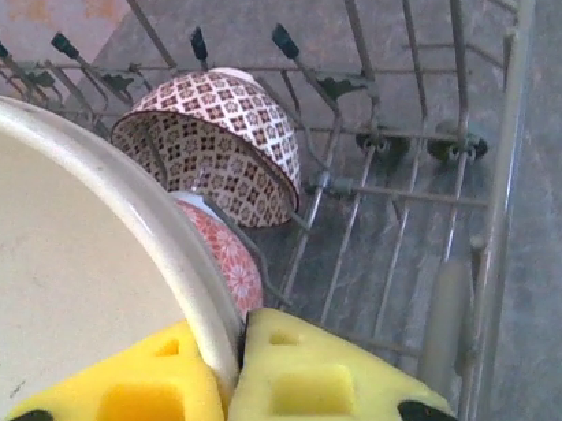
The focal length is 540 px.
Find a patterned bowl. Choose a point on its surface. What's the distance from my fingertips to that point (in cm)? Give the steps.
Where the fingertips would meet: at (239, 343), depth ≈ 9.4 cm
Patterned bowl: at (204, 116), depth ≈ 26.2 cm
Ahead = object depth − fingertip depth = 26.2 − 9.4 = 16.8 cm
Right of the fingertips ≈ -1.5 cm
Down from the fingertips ≈ -4.8 cm
Distance = √(ahead² + right² + down²) = √(16.8² + (-1.5)² + (-4.8)²) = 17.5 cm
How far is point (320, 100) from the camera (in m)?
0.433
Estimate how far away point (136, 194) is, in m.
0.077
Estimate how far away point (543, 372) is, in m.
0.262
